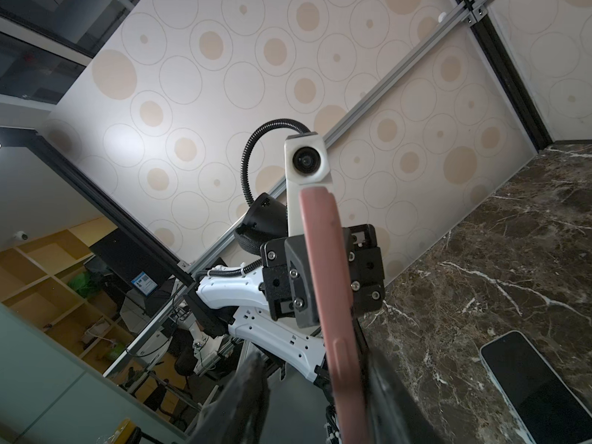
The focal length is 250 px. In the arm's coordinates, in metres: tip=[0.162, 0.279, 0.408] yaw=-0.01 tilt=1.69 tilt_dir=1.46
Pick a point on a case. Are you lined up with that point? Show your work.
Case: at (328, 276)
Spot straight below the gripper: below the picture
Offset right in the picture ≈ 0.028 m
Offset up in the picture ≈ -0.006 m (as if seen from straight overhead; perspective puts the point's pixel above the landing spot)
Picture right, in the arm's axes = (cos(yaw), sin(yaw)) = (cos(-0.01), sin(-0.01)) = (1.000, -0.010)
Picture up, in the arm's axes = (-sin(yaw), cos(yaw)) = (0.010, 1.000)
Move = offset right · picture right + offset up · picture up = 0.028 · (1.000, -0.010) + (-0.006) · (0.010, 1.000) = (0.028, -0.006) m
Goal = tip + move = (0.162, 0.279) + (0.028, -0.006) = (0.190, 0.273) m
Length of the move = √(0.028² + (-0.006)²) = 0.029 m
Lined up (within 0.02 m)? 0.029 ≥ 0.02, so no
